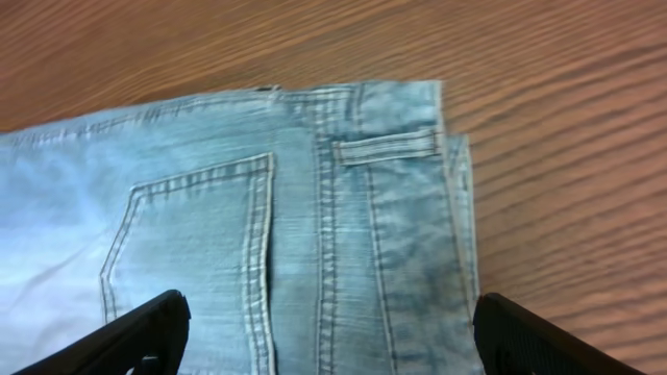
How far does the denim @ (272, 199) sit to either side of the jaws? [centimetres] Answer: Best guess: 3.4 centimetres to the left.
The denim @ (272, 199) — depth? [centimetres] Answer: Roughly 19.7 centimetres from the viewpoint.
